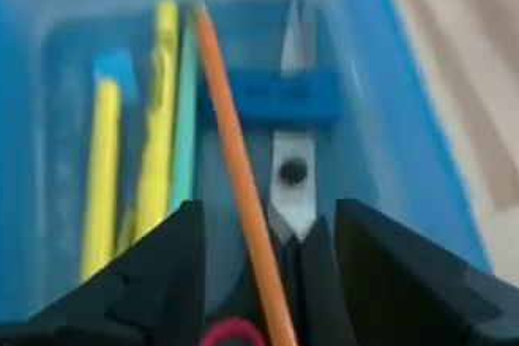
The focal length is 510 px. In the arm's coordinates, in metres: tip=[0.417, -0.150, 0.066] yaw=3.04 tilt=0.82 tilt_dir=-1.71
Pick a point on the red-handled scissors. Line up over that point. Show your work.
Red-handled scissors: pixel (289, 161)
Going straight down, the gripper lands at: (248, 282)
Gap right in the image ≈ 0.016 m
Gap up in the image ≈ 0.043 m
Image right, in the arm's axes = (cos(yaw), sin(yaw)) = (cos(3.04), sin(3.04)) = (-0.995, 0.101)
Image up, in the arm's axes = (-sin(yaw), cos(yaw)) = (-0.101, -0.995)
Move = gap right * image right + gap up * image up = 0.016 * (-0.995, 0.101) + 0.043 * (-0.101, -0.995) = (-0.020, -0.041) m
Goal = tip + move = (0.417, -0.150) + (-0.020, -0.041) = (0.397, -0.191) m
Length of the move = sqrt((-0.020)^2 + (-0.041)^2) = 0.046 m
Lined up before moving (within 0.02 m)? 0.046 >= 0.02, so no
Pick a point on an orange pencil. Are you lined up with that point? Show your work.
Orange pencil: pixel (242, 187)
Going straight down, the gripper lands at: (248, 282)
Gap right in the image ≈ -0.003 m
Gap up in the image ≈ 0.028 m
Image right, in the arm's axes = (cos(yaw), sin(yaw)) = (cos(3.04), sin(3.04)) = (-0.995, 0.101)
Image up, in the arm's axes = (-sin(yaw), cos(yaw)) = (-0.101, -0.995)
Move = gap right * image right + gap up * image up = -0.003 * (-0.995, 0.101) + 0.028 * (-0.101, -0.995) = (0.000, -0.028) m
Goal = tip + move = (0.417, -0.150) + (0.000, -0.028) = (0.417, -0.178) m
Length of the move = sqrt(0.000^2 + (-0.028)^2) = 0.028 m
Lined up (within 0.02 m)? 0.028 >= 0.02, so no
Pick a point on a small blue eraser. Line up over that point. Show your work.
Small blue eraser: pixel (283, 95)
Going straight down, the gripper lands at: (248, 282)
Gap right in the image ≈ 0.014 m
Gap up in the image ≈ 0.068 m
Image right, in the arm's axes = (cos(yaw), sin(yaw)) = (cos(3.04), sin(3.04)) = (-0.995, 0.101)
Image up, in the arm's axes = (-sin(yaw), cos(yaw)) = (-0.101, -0.995)
Move = gap right * image right + gap up * image up = 0.014 * (-0.995, 0.101) + 0.068 * (-0.101, -0.995) = (-0.021, -0.066) m
Goal = tip + move = (0.417, -0.150) + (-0.021, -0.066) = (0.396, -0.216) m
Length of the move = sqrt((-0.021)^2 + (-0.066)^2) = 0.069 m
Lined up before moving (within 0.02 m)? 0.069 >= 0.02, so no
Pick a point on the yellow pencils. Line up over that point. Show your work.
Yellow pencils: pixel (101, 168)
Going straight down, the gripper lands at: (248, 282)
Gap right in the image ≈ -0.051 m
Gap up in the image ≈ 0.038 m
Image right, in the arm's axes = (cos(yaw), sin(yaw)) = (cos(3.04), sin(3.04)) = (-0.995, 0.101)
Image up, in the arm's axes = (-sin(yaw), cos(yaw)) = (-0.101, -0.995)
Move = gap right * image right + gap up * image up = -0.051 * (-0.995, 0.101) + 0.038 * (-0.101, -0.995) = (0.047, -0.043) m
Goal = tip + move = (0.417, -0.150) + (0.047, -0.043) = (0.464, -0.193) m
Length of the move = sqrt(0.047^2 + (-0.043)^2) = 0.064 m
Lined up before moving (within 0.02 m)? 0.064 >= 0.02, so no
